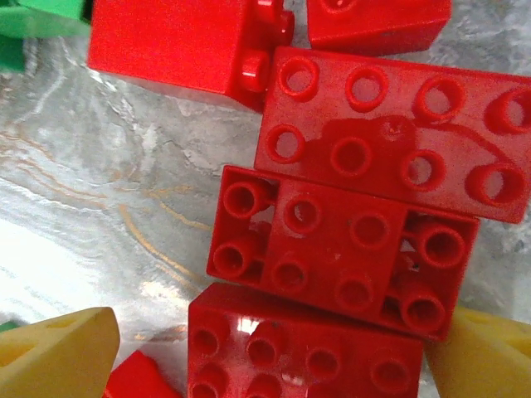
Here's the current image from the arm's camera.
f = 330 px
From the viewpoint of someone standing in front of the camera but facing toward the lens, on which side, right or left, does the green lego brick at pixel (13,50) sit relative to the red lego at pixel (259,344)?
right
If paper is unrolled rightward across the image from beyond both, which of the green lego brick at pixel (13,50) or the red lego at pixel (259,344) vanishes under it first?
the green lego brick
